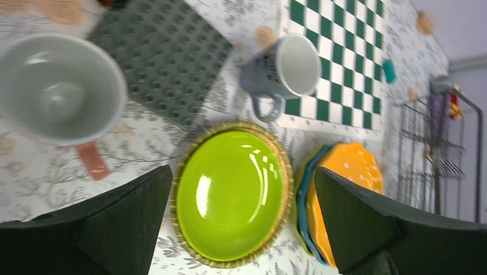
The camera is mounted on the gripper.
**What lateral correction lines the TCP up with the orange dotted plate at pixel (350, 160) in cm? Reply in plain English.**
The lateral move that lines the hand up with the orange dotted plate at pixel (350, 160) is 17.6 cm right.

**How far forward along the gripper's axis does the cup at pixel (279, 77) sit relative to the gripper's fingertips in cm? Reply in plain English.**
Measured along the approach axis, the fingertips are short of the cup at pixel (279, 77) by 13.2 cm.

**Would the gripper have to move left or right to meet the green plate at pixel (228, 199)? Reply in plain English.**
Relative to my fingers, the green plate at pixel (228, 199) is on my left.

**Are my fingertips within 29 cm of the studded grey baseplate at pixel (167, 48)?**
yes

**left/right distance from the fingertips to the cup at pixel (279, 77)
[cm] Reply in plain English.**
The sideways correction needed to align the end effector with the cup at pixel (279, 77) is 3.8 cm right.

